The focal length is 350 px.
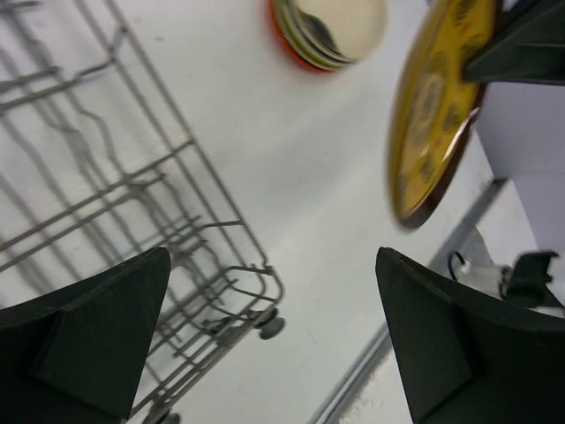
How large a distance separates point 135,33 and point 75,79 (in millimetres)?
81

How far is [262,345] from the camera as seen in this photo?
42.2 centimetres

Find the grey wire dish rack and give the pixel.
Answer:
(219, 190)

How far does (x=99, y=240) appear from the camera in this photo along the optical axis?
1.068 ft

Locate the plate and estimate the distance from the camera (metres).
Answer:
(438, 107), 0.213 metres

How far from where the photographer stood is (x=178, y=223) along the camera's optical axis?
36.9 cm

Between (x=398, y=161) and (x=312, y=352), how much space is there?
0.36m

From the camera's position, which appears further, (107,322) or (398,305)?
(398,305)

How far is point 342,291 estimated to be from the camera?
495mm

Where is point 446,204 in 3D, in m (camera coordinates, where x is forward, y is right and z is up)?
(0.641, 0.301, 0.022)

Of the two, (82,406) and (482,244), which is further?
(482,244)

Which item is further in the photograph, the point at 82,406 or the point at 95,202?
the point at 95,202

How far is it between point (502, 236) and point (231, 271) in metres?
0.62

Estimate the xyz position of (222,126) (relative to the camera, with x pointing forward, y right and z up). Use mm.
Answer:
(403, -73, 105)

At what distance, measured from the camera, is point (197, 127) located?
1.267 ft

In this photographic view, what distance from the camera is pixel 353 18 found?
47.4 centimetres

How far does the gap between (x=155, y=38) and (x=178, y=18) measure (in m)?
0.04

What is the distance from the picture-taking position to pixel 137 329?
0.389ft

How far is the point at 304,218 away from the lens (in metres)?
0.46
